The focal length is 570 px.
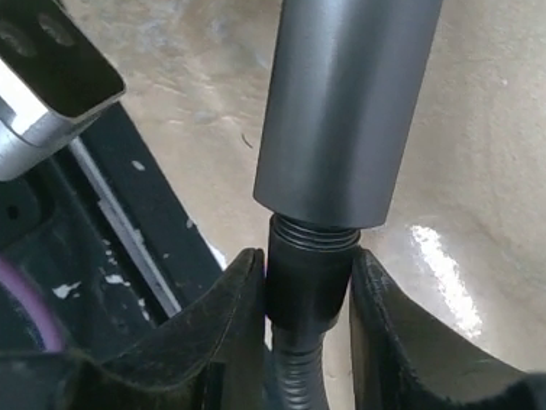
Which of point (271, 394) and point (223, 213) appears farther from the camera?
point (271, 394)

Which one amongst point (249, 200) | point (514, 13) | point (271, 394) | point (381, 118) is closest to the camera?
point (381, 118)

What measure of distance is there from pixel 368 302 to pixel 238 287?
26 mm

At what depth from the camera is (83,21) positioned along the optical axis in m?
0.228

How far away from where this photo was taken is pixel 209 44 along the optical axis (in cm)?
21.2

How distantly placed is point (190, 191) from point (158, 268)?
1.95 inches

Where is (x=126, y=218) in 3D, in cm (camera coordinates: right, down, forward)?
(-6.6, 0.6, 26.4)

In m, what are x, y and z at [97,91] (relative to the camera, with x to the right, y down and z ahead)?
(-0.041, -0.026, 0.136)

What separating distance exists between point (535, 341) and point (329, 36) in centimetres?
14.9

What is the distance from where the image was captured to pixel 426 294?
210 millimetres

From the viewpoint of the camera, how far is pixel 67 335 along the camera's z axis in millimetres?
272

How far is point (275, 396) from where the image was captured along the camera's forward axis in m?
0.252

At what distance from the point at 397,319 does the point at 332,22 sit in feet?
0.182

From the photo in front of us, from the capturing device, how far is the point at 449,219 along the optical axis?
19.9cm

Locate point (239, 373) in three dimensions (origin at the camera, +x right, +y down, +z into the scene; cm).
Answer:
(-0.5, 2.5, 8.6)

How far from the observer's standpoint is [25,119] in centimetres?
11.4

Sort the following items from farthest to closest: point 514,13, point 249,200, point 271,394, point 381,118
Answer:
point 271,394
point 249,200
point 514,13
point 381,118

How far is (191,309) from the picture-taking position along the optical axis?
10.3 centimetres

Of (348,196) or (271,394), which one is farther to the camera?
(271,394)

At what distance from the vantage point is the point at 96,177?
0.855ft

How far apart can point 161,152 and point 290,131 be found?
123mm

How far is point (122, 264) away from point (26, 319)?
60 millimetres

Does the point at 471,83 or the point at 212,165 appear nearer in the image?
the point at 471,83
